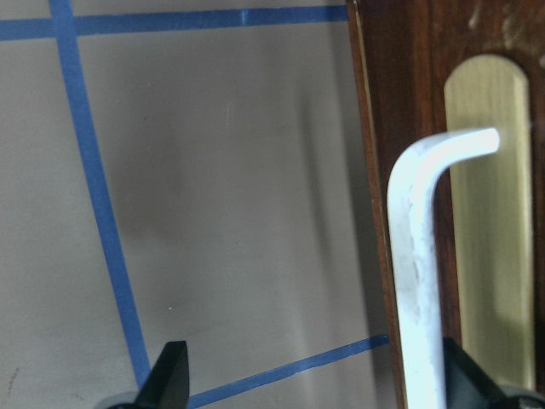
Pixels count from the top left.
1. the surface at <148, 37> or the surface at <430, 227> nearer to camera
the surface at <430, 227>
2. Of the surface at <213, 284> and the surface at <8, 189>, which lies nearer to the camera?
the surface at <8, 189>
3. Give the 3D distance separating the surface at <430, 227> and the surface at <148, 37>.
19.0 cm
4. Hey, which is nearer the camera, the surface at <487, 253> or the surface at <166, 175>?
the surface at <487, 253>
